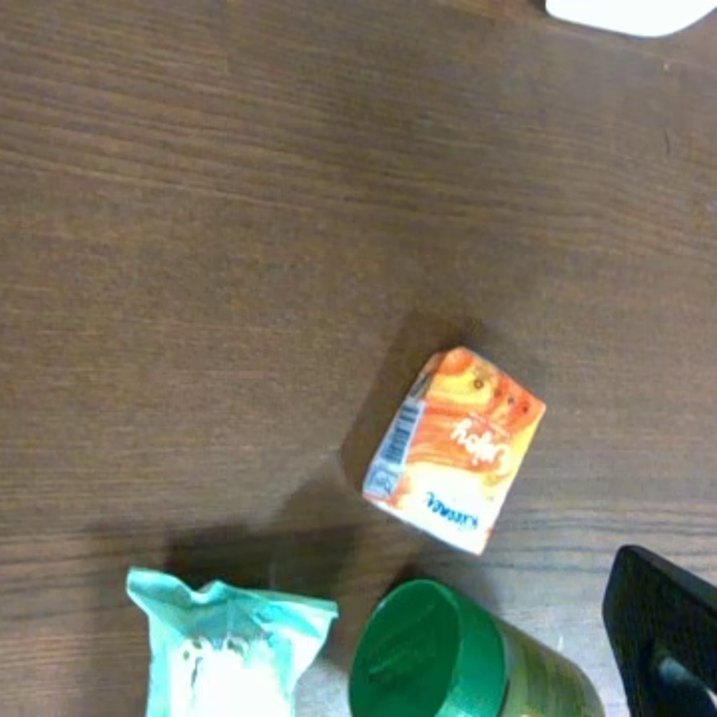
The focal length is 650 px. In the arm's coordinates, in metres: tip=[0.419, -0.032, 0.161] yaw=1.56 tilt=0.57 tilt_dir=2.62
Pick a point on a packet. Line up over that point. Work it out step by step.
Packet: pixel (461, 431)
Where the gripper would land: (158, 456)
Offset right in the image ≈ 0.123 m
Offset up in the image ≈ 0.010 m
Image right, in the arm's axes = (cos(yaw), sin(yaw)) = (cos(1.56), sin(1.56)) = (0.011, 1.000)
Image up, in the arm's axes = (-sin(yaw), cos(yaw)) = (-1.000, 0.011)
Move = offset right × image right + offset up × image up = 0.123 × (0.011, 1.000) + 0.010 × (-1.000, 0.011) = (-0.009, 0.123) m
Target = tip + move = (0.419, -0.032) + (-0.009, 0.123) = (0.410, 0.091) m
Length of the move = √((-0.009)² + 0.123²) = 0.123 m
Lined up before moving (within 0.02 m)? 0.123 ≥ 0.02, so no
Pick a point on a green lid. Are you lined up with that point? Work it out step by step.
Green lid: pixel (431, 666)
Where the gripper would land: (158, 456)
Offset right in the image ≈ 0.096 m
Offset up in the image ≈ -0.074 m
Image right, in the arm's axes = (cos(yaw), sin(yaw)) = (cos(1.56), sin(1.56)) = (0.011, 1.000)
Image up, in the arm's axes = (-sin(yaw), cos(yaw)) = (-1.000, 0.011)
Move = offset right × image right + offset up × image up = 0.096 × (0.011, 1.000) + (-0.074) × (-1.000, 0.011) = (0.075, 0.095) m
Target = tip + move = (0.419, -0.032) + (0.075, 0.095) = (0.494, 0.063) m
Length of the move = √(0.075² + 0.095²) = 0.121 m
Lined up (within 0.02 m)? 0.121 ≥ 0.02, so no
